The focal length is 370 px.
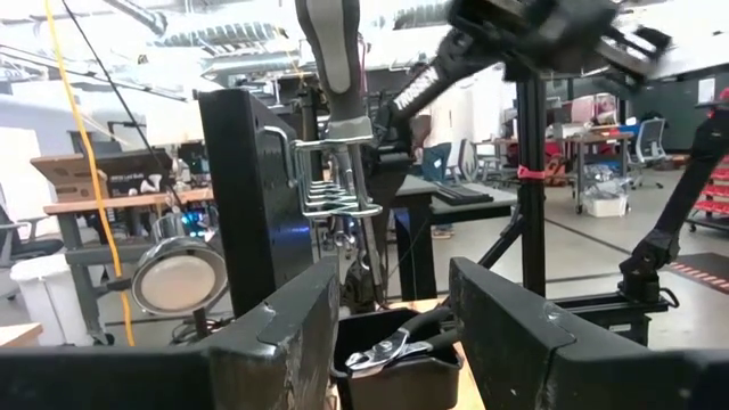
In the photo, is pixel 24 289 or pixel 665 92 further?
pixel 665 92

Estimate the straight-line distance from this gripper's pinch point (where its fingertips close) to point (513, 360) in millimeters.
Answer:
43

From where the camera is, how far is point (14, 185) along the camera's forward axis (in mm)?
3497

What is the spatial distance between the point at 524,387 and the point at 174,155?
2.403 meters

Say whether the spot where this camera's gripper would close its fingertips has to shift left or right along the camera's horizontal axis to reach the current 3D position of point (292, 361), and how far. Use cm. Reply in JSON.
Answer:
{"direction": "left", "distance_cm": 2.2}

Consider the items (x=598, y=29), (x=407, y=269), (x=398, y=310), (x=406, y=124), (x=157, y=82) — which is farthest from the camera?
(x=157, y=82)

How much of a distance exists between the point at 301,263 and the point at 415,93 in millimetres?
401

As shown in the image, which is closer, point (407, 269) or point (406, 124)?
point (406, 124)

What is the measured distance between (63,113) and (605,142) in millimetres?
6826

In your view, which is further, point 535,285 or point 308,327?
point 535,285

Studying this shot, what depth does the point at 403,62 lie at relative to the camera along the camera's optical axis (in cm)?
514.6

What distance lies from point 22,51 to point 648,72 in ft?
18.789

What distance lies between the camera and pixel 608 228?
373.9 cm

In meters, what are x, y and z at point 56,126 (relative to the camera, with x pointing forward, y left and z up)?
(4.412, 3.765, 0.993)

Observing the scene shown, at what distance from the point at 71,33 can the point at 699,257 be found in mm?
6197

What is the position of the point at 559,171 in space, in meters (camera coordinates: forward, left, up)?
(5.271, -2.754, 0.541)

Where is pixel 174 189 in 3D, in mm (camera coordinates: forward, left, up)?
(2103, 1104, 111)

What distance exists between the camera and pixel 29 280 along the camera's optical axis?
2314 millimetres

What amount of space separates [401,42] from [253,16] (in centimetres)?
193.3

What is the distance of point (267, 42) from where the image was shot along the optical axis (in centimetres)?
457.8

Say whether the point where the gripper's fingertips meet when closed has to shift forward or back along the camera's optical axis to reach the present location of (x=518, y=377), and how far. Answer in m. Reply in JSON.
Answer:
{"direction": "back", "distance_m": 0.039}

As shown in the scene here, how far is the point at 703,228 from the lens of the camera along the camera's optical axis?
10.127 feet

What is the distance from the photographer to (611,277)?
8.670ft

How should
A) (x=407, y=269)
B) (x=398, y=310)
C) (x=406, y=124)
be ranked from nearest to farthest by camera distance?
(x=398, y=310) < (x=406, y=124) < (x=407, y=269)

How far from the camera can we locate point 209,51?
192.48 inches

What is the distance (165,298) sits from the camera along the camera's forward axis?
1.713 ft

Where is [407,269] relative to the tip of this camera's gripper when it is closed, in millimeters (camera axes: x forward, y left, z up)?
(1294, -139, -209)
